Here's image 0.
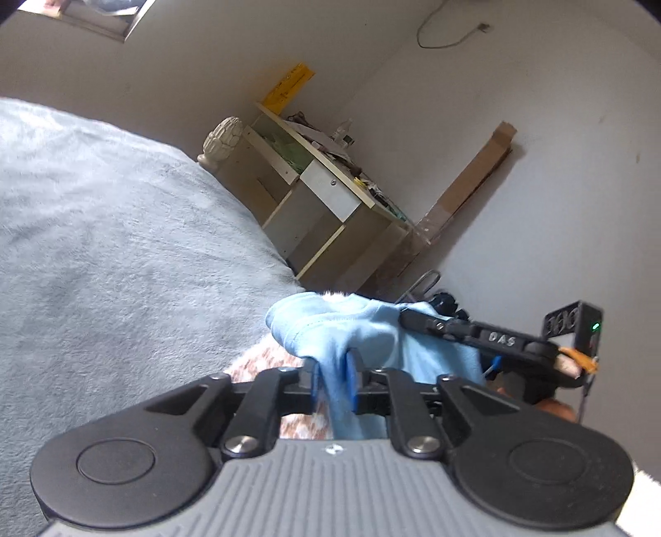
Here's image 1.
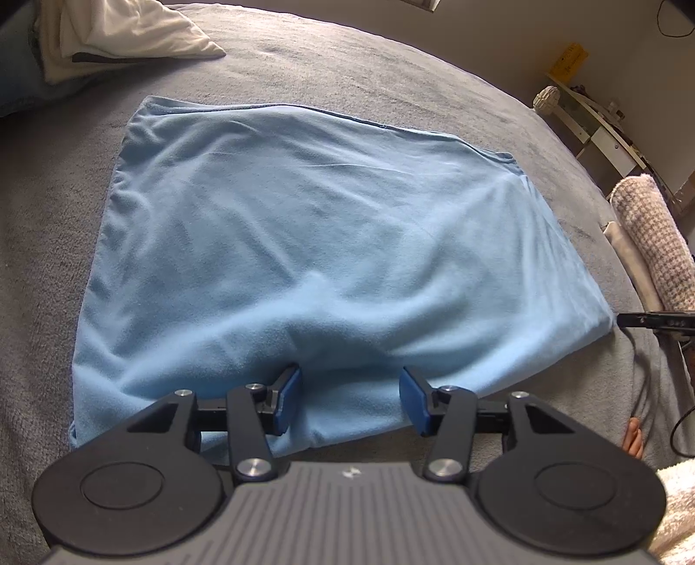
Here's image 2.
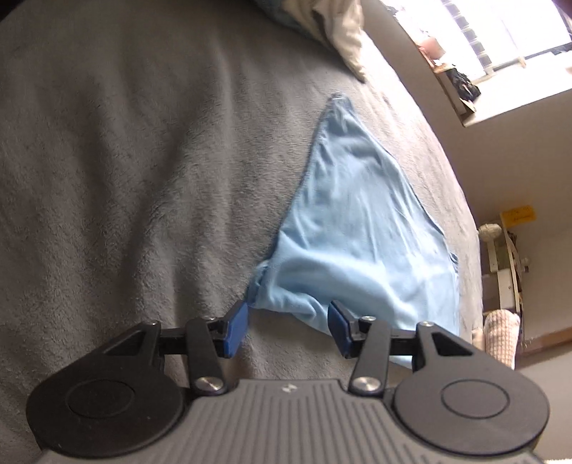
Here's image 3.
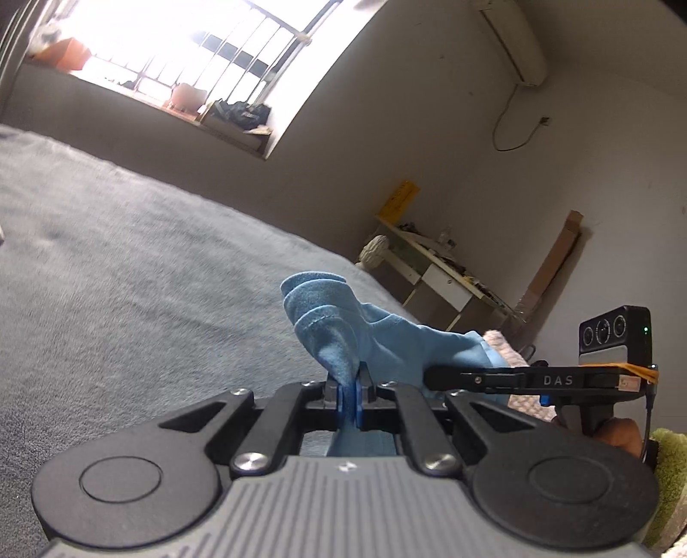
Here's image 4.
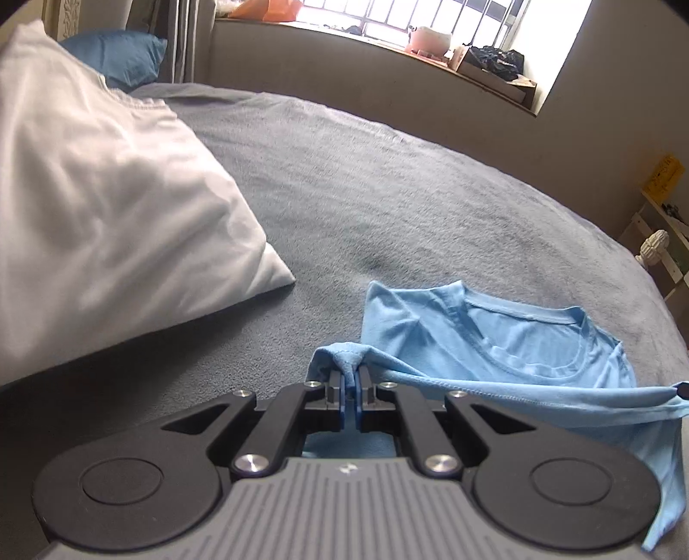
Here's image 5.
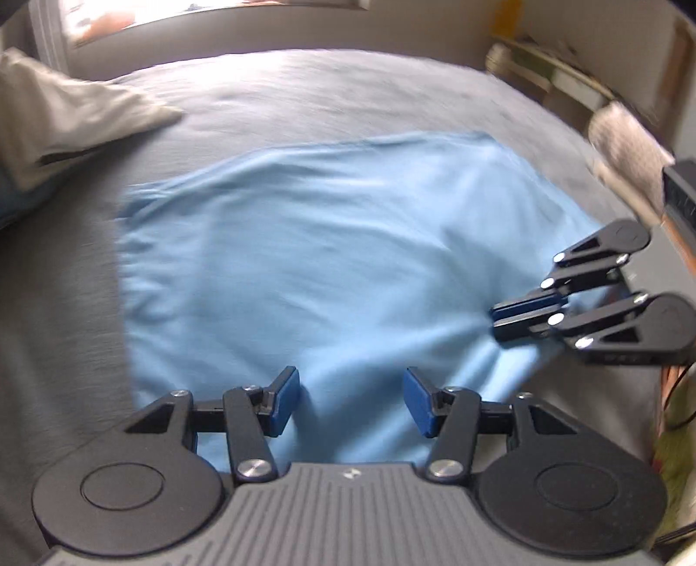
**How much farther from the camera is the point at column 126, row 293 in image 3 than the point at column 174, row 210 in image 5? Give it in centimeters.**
6.4 cm

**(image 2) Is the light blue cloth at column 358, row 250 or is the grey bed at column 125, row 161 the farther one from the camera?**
the light blue cloth

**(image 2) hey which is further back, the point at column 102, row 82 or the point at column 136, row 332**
the point at column 102, row 82

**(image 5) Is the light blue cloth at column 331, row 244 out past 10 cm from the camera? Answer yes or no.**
yes

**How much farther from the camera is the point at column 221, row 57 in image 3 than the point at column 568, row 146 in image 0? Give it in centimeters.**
54.5 cm

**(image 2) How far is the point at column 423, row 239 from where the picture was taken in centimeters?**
38.3 cm

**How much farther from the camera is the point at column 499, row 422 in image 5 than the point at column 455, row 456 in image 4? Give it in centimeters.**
2.7 cm

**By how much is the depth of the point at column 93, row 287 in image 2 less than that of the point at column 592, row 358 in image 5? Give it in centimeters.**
4.1 cm

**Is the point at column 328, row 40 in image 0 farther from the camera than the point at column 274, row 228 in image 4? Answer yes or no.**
yes

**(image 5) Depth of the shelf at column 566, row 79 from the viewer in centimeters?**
93.9 cm

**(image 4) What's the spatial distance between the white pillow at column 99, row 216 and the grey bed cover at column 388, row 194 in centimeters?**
32.3 cm

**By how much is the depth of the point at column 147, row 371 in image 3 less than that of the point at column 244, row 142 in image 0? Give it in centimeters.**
107.1 cm

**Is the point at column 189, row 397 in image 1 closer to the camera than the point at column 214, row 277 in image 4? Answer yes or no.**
yes

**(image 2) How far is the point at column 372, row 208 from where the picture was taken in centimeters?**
28.0 cm

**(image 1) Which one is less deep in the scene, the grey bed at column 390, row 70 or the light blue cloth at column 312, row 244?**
the light blue cloth

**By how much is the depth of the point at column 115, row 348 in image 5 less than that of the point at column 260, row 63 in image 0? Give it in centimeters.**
95.6 cm

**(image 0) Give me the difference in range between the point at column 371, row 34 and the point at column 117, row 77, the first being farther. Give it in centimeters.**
47.8 cm

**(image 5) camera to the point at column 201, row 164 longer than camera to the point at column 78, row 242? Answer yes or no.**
yes

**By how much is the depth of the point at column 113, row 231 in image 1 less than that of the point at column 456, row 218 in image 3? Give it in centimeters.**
177.9 cm

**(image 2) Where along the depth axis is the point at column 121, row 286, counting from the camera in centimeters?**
10.5 cm

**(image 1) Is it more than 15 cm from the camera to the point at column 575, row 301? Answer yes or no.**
yes

